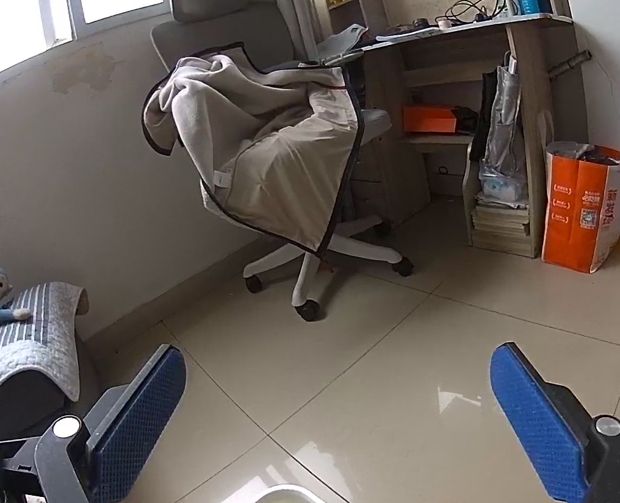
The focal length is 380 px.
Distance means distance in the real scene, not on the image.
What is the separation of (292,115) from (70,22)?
89.2cm

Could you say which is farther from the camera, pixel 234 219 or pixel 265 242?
pixel 265 242

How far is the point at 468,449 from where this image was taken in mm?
579

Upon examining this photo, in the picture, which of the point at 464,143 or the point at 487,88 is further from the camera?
the point at 464,143

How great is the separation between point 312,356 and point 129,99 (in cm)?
103.2

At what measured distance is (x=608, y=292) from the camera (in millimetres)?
760

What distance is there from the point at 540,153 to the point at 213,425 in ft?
3.674

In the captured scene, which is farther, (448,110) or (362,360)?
(448,110)

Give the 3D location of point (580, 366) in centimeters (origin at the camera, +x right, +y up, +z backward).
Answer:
(56.9, -25.0, -62.4)

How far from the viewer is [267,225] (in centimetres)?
87.5

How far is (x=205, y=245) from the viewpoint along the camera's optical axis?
1.409 m

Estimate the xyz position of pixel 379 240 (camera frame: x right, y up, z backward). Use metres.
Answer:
(0.261, 0.041, -1.395)

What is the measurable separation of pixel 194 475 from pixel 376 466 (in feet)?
1.285

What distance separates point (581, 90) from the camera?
2.834ft

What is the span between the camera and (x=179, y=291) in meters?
1.361

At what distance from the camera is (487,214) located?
1.090 meters

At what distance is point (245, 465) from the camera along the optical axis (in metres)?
0.689

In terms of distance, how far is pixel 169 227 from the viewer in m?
1.309

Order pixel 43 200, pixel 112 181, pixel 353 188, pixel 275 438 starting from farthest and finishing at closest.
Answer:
1. pixel 353 188
2. pixel 112 181
3. pixel 43 200
4. pixel 275 438

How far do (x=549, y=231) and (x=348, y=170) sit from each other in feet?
1.990

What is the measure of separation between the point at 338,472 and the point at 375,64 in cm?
130.7

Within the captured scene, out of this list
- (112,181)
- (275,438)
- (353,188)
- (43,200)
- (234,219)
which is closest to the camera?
(275,438)

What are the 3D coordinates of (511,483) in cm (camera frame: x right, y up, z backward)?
(33.3, -40.1, -48.3)
